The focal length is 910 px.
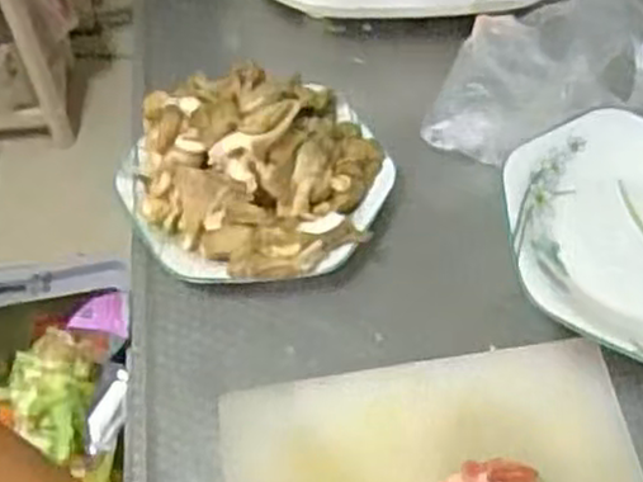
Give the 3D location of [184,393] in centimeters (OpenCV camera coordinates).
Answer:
(-9.4, 10.7, 65.7)

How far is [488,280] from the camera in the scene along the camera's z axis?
68.2cm

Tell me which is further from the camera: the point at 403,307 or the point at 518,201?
the point at 403,307

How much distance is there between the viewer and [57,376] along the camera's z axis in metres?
0.796

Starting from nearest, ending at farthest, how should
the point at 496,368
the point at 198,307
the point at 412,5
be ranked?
the point at 496,368
the point at 198,307
the point at 412,5

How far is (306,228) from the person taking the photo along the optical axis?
2.185ft

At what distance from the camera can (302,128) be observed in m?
0.688

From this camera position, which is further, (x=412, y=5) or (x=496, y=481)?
(x=412, y=5)

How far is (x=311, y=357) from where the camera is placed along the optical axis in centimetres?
67.6

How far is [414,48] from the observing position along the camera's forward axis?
0.873 meters

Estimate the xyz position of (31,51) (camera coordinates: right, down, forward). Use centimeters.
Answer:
(-48.7, -32.3, 161.8)

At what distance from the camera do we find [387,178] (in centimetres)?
72.8

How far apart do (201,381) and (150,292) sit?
3.17 inches

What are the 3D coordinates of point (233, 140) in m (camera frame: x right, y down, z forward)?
(-0.060, -0.071, 0.651)

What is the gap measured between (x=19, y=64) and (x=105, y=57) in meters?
0.291

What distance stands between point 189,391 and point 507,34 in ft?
1.263

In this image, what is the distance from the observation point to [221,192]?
0.678 metres

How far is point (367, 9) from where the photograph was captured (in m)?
0.798

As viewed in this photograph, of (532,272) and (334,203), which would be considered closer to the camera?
(532,272)

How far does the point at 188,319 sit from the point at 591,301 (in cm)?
29.5

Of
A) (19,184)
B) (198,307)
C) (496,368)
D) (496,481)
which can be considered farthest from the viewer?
(19,184)

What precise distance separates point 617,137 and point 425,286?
0.598ft

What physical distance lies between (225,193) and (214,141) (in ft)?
0.130
